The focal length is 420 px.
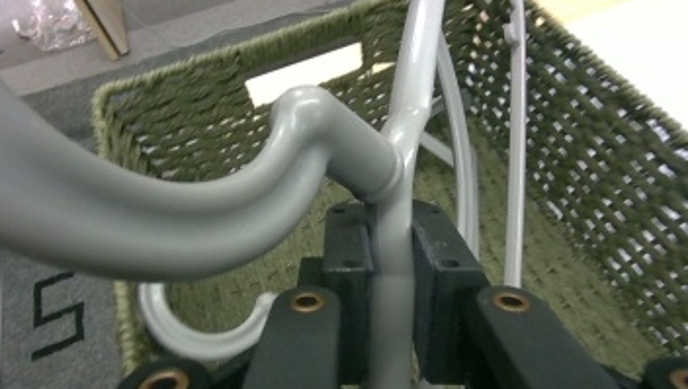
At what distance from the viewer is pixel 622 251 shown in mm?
246

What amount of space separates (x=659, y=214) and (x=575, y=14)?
0.914 feet

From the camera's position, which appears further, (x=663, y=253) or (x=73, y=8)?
(x=73, y=8)

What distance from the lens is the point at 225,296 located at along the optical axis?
284mm

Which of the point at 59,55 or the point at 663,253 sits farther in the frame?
the point at 59,55

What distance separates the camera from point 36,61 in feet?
5.157

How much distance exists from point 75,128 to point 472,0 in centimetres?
144.4

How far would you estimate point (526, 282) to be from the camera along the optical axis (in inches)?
10.52

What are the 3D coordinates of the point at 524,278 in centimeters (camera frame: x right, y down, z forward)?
(11.6, 5.4, 26.9)

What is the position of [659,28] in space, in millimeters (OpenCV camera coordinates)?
(291, -153, 389)

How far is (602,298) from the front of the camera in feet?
0.843

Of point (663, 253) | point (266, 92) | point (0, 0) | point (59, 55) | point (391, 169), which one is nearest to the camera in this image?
point (391, 169)

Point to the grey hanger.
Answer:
(129, 200)

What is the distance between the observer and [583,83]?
234 millimetres

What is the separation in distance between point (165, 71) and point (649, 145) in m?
0.260

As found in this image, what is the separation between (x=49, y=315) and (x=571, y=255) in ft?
4.061

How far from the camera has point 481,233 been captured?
0.950 feet

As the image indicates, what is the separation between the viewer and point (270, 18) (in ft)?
5.234
